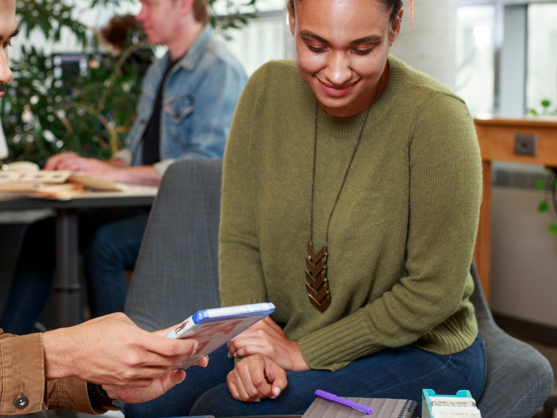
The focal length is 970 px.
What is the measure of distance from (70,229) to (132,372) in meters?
1.58

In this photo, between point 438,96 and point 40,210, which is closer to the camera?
point 438,96

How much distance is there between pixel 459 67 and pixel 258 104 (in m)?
3.24

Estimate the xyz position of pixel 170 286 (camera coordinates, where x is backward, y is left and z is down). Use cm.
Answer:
(-194, 22, 15)

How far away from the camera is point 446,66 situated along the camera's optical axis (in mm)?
3418

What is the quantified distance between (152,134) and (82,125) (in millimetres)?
967

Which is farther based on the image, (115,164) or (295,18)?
(115,164)

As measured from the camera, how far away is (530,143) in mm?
3612

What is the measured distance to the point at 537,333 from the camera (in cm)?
435

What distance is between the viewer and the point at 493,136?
3.78 metres

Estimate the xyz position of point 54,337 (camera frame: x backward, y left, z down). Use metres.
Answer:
(-1.18, 0.27, 0.16)

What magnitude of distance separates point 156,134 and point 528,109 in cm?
183

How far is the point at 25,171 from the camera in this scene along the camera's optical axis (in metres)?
2.80

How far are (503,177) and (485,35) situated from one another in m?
0.65

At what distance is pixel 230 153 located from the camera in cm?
179

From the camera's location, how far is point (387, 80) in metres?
1.70

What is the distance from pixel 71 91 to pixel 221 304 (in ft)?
9.71

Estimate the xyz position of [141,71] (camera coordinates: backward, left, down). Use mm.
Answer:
(-4623, 658, -660)

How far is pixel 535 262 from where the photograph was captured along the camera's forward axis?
170 inches

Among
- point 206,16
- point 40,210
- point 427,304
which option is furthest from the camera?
point 206,16

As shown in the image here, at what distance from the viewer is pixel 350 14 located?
5.05 feet

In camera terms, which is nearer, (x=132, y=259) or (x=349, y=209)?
(x=349, y=209)

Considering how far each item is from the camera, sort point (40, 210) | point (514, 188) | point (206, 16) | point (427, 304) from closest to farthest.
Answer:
1. point (427, 304)
2. point (40, 210)
3. point (206, 16)
4. point (514, 188)
